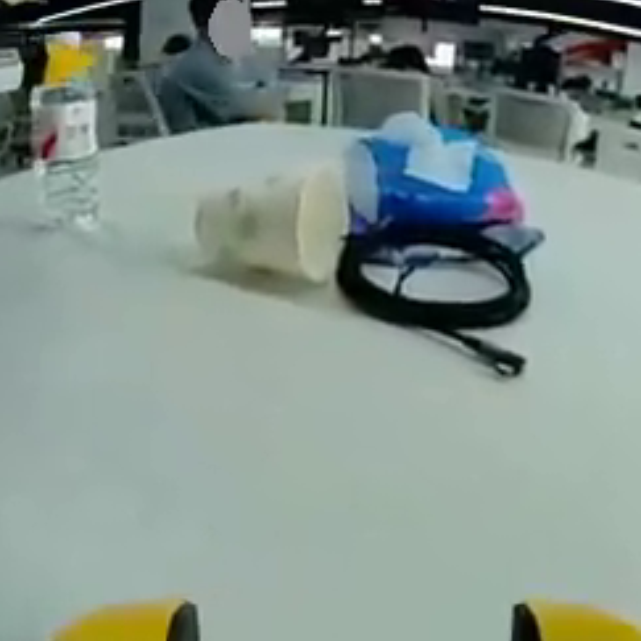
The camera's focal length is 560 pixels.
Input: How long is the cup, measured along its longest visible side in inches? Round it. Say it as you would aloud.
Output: Four inches.
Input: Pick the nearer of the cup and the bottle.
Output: The cup.
